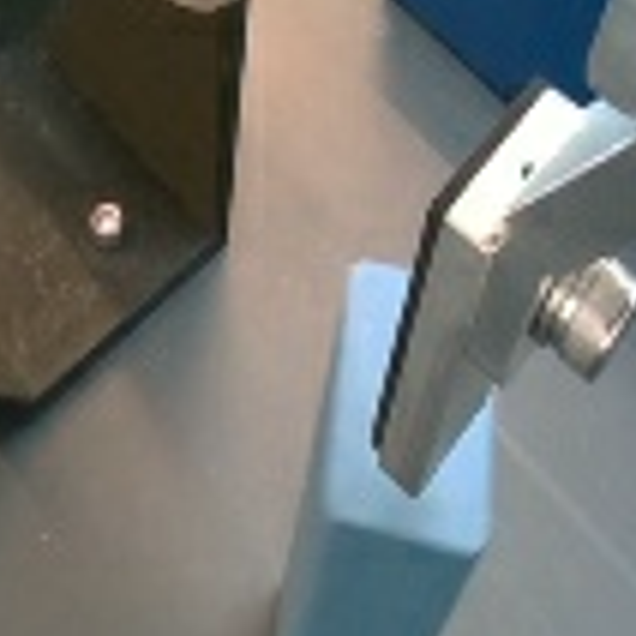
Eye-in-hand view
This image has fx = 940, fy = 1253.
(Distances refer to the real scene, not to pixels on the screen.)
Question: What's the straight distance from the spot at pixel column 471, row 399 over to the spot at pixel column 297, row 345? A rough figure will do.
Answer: Just about 15 centimeters.

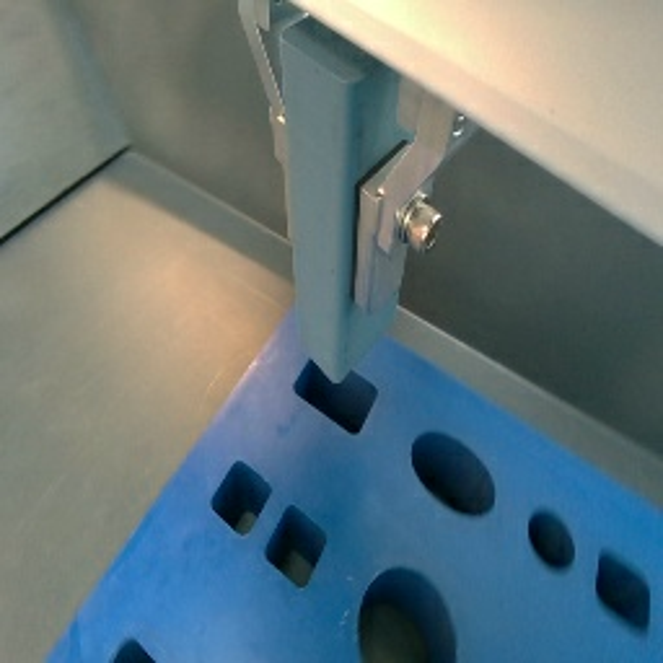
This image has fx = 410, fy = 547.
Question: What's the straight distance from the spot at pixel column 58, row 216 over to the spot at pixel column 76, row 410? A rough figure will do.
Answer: Just about 17 centimeters.

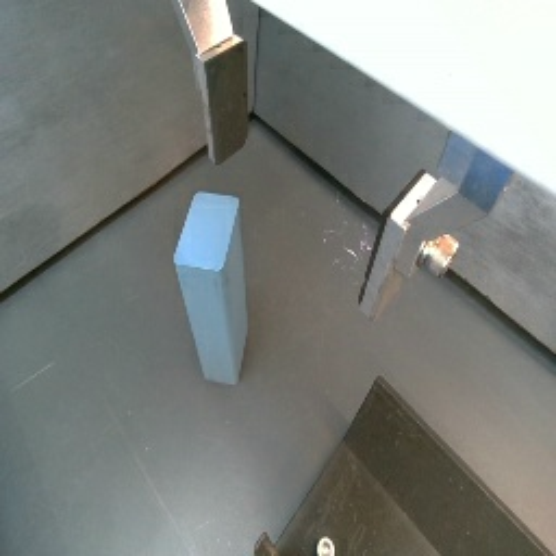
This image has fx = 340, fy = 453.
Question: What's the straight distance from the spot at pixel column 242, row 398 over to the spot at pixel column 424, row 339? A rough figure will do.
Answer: Just about 14 centimeters.

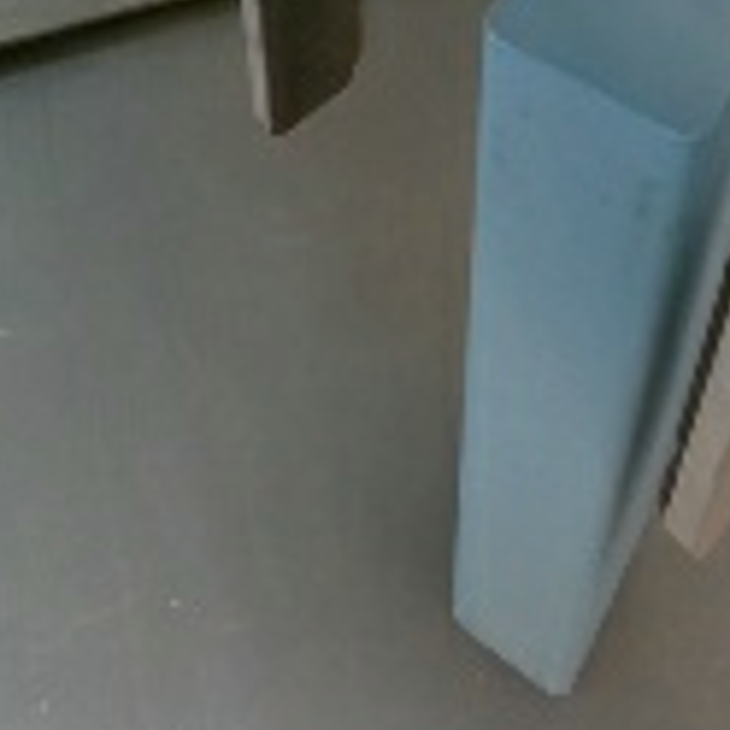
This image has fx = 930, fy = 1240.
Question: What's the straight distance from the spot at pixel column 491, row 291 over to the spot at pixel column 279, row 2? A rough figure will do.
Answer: Just about 4 centimeters.

